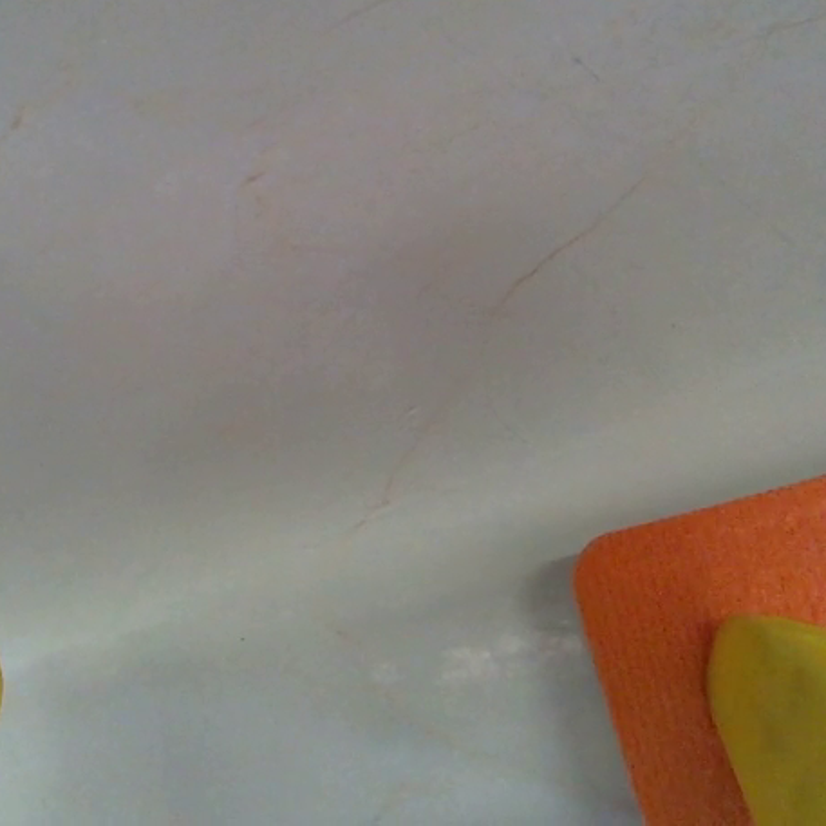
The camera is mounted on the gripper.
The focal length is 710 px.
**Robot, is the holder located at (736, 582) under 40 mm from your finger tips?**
no

